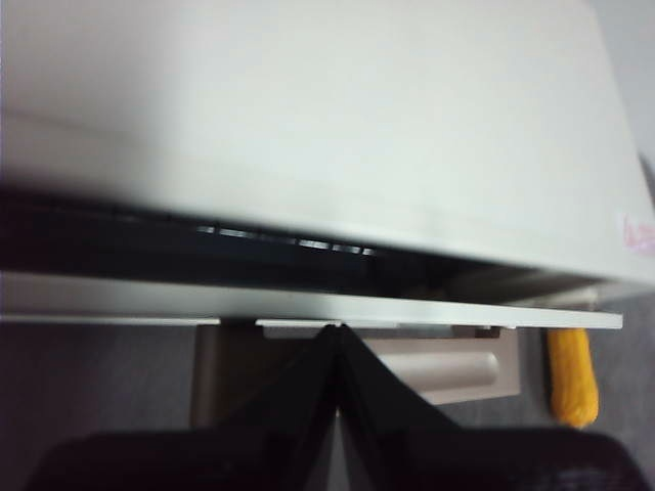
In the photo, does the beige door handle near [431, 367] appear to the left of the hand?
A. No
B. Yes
A.
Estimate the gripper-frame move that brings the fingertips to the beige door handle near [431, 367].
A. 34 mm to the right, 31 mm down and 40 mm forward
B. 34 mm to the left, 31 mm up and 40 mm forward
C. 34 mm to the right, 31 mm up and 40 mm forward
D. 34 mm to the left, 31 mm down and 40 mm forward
A.
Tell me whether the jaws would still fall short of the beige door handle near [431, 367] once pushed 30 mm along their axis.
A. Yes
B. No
A.
